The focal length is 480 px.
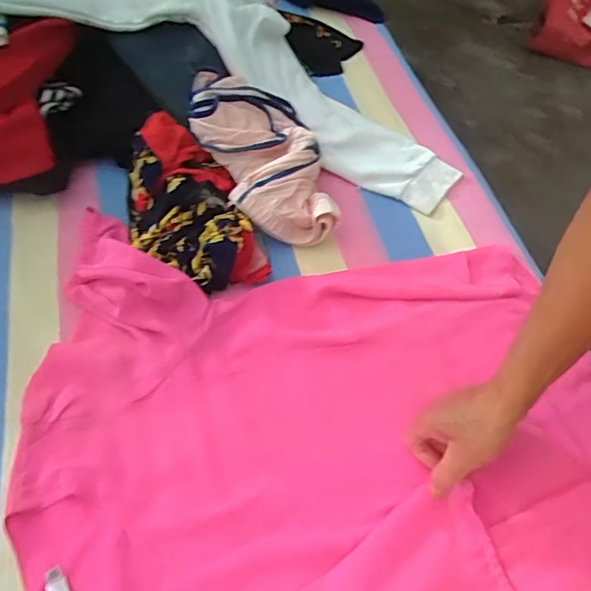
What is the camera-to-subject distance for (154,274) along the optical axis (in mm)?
510

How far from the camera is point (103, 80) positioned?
61.5cm

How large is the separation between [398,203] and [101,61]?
0.42 meters

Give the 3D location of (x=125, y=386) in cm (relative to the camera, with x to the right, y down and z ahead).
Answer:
(-17.1, 9.2, 48.2)

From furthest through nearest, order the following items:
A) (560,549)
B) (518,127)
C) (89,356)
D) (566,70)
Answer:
(566,70) > (518,127) > (89,356) > (560,549)

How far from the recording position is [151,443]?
1.507 feet

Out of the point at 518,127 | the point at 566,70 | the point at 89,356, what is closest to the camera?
the point at 89,356

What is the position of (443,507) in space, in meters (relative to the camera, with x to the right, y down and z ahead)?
(0.131, 0.188, 0.426)

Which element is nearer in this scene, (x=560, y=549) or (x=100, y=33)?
(x=560, y=549)

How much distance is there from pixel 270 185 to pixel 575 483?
1.407 feet

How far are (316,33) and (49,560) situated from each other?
0.78 metres

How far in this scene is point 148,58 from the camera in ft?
2.04

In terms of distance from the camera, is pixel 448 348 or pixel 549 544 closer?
pixel 549 544

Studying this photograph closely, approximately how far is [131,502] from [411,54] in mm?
1544

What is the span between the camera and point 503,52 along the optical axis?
1585mm

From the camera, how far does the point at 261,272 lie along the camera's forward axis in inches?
21.41

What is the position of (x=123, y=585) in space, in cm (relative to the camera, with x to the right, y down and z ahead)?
(-14.3, 24.3, 40.0)

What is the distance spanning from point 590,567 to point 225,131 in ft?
1.83

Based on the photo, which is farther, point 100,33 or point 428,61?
point 428,61

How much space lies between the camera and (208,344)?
0.50 meters

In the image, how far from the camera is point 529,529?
41.8 cm

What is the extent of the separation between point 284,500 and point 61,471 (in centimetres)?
20.5

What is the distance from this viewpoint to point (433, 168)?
64.0cm
